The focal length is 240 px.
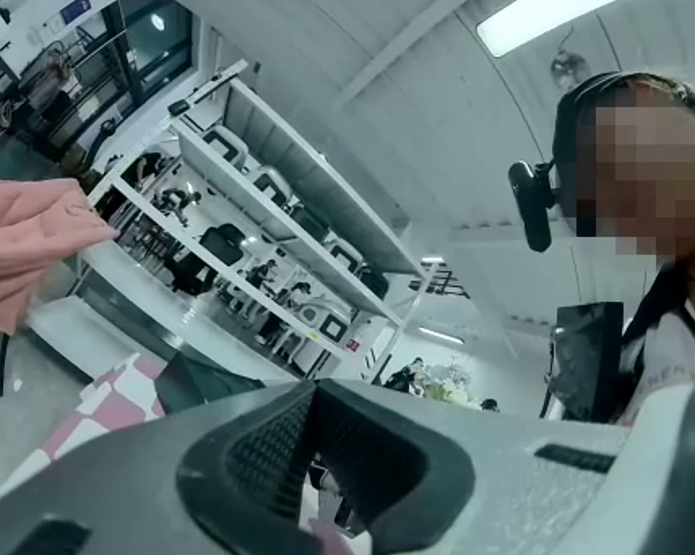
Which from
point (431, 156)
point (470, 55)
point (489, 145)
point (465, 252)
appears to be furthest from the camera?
point (465, 252)

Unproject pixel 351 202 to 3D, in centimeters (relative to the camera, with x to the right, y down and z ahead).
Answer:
(3.3, -49.9, 158.2)

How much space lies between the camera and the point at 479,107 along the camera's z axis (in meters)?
1.499

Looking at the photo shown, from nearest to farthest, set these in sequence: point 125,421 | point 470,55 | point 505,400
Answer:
point 125,421 → point 470,55 → point 505,400

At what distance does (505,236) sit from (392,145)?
1.456 metres

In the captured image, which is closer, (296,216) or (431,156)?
(296,216)

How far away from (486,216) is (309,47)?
2.369 metres

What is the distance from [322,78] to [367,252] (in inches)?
67.13

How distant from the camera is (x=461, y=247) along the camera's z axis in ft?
9.640

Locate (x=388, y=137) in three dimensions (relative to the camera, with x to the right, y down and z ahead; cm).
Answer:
(44.1, -138.8, 223.6)

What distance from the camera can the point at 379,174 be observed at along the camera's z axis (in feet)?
7.711

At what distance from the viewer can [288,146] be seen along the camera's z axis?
1.415 meters

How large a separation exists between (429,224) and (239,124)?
2136 mm

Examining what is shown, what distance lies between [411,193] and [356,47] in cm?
149.2

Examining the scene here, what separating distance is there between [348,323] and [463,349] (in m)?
4.473

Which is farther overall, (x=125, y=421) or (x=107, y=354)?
(x=107, y=354)

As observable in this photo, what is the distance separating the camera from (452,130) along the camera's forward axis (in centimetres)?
180.7

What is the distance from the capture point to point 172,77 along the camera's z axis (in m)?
4.562

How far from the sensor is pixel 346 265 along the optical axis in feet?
5.750

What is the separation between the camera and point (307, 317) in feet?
5.481

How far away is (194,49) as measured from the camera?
416.5 cm

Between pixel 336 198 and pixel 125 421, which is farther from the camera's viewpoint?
pixel 336 198

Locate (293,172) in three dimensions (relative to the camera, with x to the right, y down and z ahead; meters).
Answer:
(-0.385, -0.767, 1.662)
